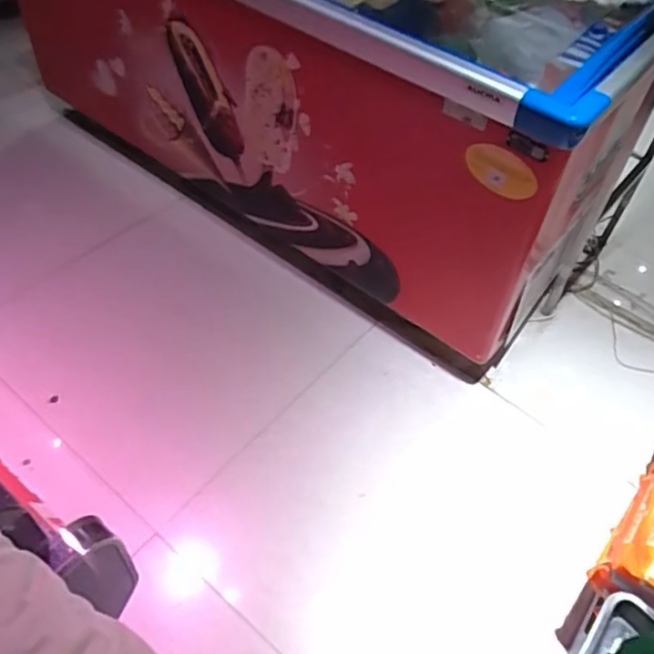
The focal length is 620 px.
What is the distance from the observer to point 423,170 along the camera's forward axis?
129.0 cm

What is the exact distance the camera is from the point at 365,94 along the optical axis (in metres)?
1.218

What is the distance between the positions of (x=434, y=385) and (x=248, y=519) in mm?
558

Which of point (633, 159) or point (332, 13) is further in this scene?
point (633, 159)

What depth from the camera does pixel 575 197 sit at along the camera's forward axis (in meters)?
1.331

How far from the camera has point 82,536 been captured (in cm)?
72.5

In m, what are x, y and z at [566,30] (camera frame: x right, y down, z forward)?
(0.477, -0.591, 1.172)

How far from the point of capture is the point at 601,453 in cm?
150.8

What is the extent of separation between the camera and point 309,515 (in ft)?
4.761

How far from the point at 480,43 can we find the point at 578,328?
87.1cm

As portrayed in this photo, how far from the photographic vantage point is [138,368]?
1719mm

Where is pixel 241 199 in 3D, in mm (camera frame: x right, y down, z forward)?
(-249, -378, 1823)

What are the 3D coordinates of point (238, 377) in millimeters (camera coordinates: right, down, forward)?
(-231, 131, 1663)

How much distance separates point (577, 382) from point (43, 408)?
53.27 inches

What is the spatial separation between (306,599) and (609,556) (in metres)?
0.612

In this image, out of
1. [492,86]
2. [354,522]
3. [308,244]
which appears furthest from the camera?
[308,244]

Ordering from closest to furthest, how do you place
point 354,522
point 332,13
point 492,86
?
point 492,86, point 332,13, point 354,522

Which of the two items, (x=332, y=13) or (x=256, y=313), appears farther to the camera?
(x=256, y=313)

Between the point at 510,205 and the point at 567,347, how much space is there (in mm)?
684

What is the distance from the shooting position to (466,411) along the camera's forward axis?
1.582 meters

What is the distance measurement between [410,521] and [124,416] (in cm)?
74.1

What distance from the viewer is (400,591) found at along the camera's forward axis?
1367 millimetres
